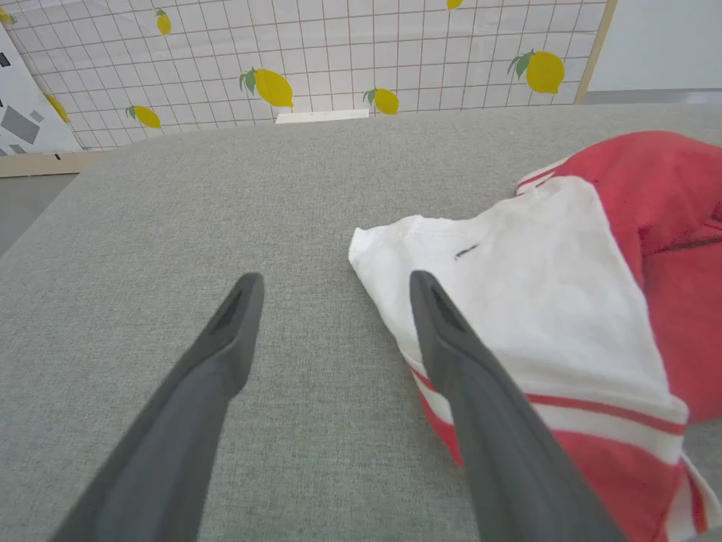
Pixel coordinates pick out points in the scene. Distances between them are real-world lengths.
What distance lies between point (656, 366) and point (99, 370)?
239 mm

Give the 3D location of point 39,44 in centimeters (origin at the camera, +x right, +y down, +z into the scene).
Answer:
(-72.5, -51.5, 71.5)

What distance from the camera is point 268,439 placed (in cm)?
16.1

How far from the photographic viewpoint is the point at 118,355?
0.190m

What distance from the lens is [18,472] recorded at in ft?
0.507

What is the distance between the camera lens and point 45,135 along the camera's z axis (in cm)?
89.4

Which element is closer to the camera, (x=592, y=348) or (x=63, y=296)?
(x=592, y=348)

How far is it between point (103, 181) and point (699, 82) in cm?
136.9

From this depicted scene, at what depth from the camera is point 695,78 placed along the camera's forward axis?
97.8 centimetres

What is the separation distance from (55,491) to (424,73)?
877 millimetres

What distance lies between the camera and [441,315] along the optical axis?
8.9 cm

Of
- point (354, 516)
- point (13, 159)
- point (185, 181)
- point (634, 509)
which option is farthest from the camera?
point (13, 159)

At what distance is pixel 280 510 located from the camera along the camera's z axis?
0.146m

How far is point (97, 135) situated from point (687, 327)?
1179 mm

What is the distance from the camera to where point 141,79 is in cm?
78.6

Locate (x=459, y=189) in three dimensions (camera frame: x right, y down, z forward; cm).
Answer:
(6.9, -5.8, 26.4)

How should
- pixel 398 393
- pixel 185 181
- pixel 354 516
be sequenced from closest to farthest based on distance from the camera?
pixel 354 516 → pixel 398 393 → pixel 185 181

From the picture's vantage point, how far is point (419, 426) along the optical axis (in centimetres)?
16.3

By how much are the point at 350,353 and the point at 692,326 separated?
0.434 feet

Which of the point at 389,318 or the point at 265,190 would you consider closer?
the point at 389,318

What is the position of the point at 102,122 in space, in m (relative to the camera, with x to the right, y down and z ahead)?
(-0.668, -0.387, 0.863)

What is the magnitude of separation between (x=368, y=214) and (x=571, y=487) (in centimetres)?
20.9

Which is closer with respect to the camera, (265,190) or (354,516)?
(354,516)
